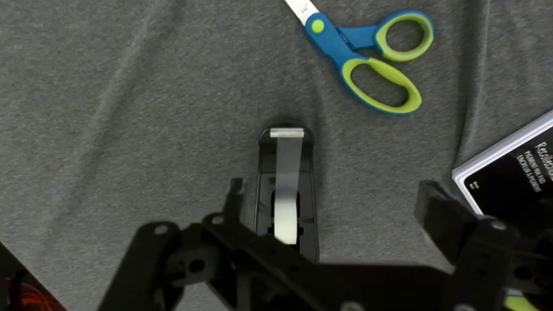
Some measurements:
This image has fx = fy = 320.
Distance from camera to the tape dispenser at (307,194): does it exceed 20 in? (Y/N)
N.
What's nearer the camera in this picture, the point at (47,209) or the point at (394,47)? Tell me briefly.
The point at (394,47) is the nearer one.
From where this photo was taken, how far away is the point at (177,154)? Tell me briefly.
About 12.5 in from the camera.
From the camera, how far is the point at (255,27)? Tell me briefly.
About 10.5 in from the camera.
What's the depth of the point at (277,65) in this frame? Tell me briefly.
The depth is 11.0 in.
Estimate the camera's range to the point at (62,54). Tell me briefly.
Roughly 11.0 in from the viewpoint.
